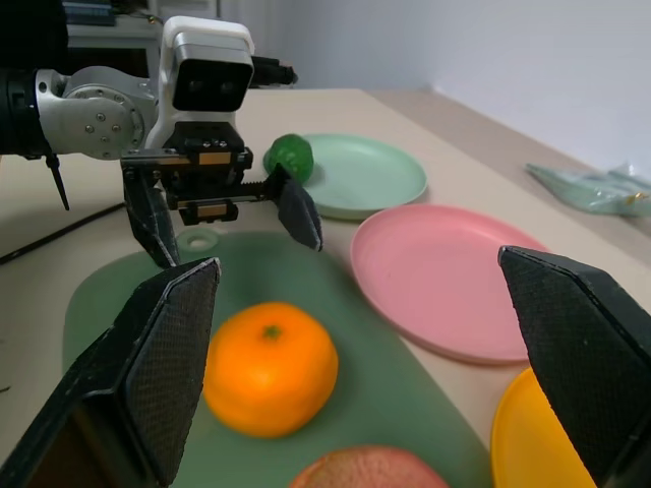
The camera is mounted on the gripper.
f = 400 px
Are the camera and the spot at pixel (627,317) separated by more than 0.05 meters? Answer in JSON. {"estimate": true}
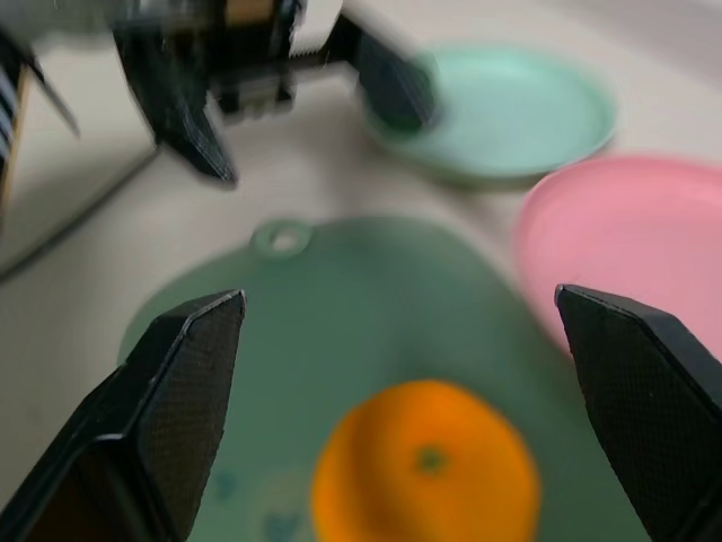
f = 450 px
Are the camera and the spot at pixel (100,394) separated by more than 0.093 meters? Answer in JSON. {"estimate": false}
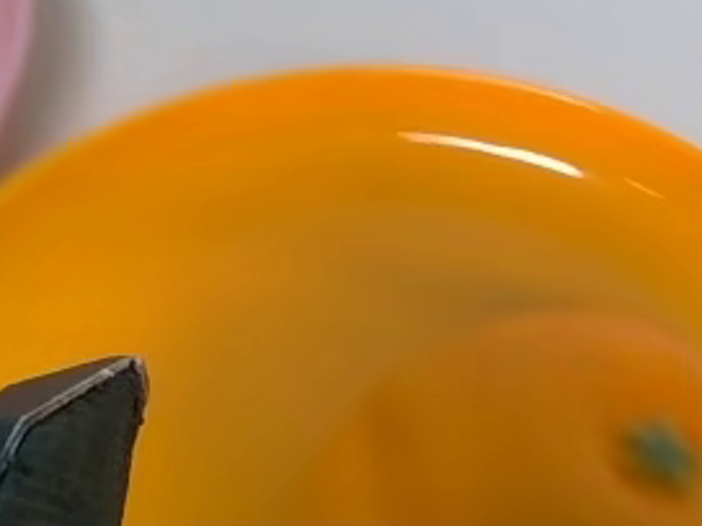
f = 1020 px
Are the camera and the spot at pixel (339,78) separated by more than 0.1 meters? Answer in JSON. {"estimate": true}
